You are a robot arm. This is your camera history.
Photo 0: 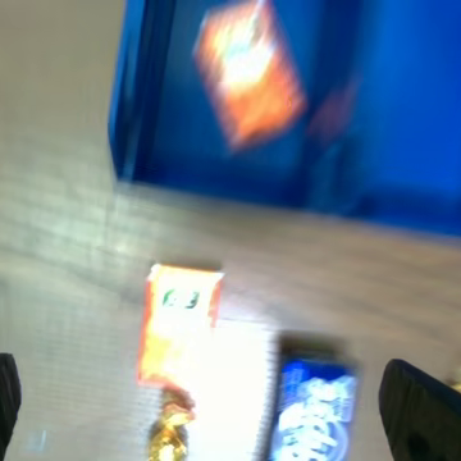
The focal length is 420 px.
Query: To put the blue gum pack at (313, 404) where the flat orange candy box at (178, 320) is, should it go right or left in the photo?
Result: Left.
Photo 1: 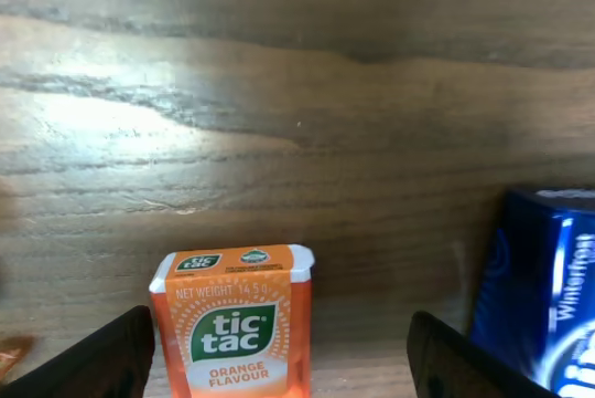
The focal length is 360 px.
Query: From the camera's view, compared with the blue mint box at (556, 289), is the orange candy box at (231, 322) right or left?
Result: Left.
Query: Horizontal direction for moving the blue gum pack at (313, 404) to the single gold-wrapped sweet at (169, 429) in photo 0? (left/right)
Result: Left.
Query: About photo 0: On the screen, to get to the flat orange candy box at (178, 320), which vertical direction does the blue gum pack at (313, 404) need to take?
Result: Up.
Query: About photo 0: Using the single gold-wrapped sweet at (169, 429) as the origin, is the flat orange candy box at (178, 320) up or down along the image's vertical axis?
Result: Up.
